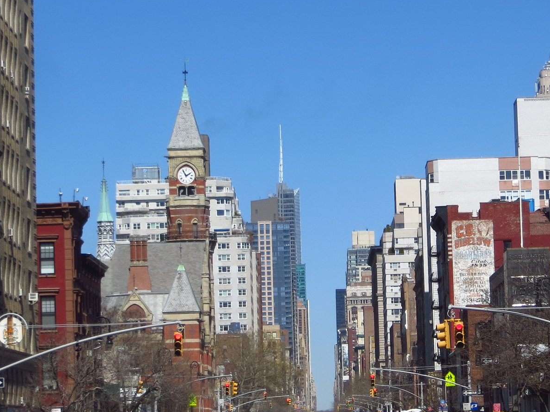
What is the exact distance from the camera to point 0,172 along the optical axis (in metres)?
78.4

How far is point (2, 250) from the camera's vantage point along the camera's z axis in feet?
256

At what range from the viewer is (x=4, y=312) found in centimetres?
7526

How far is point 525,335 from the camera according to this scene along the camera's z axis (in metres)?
71.8

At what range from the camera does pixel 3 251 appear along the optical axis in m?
78.4

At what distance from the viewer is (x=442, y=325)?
2029 inches
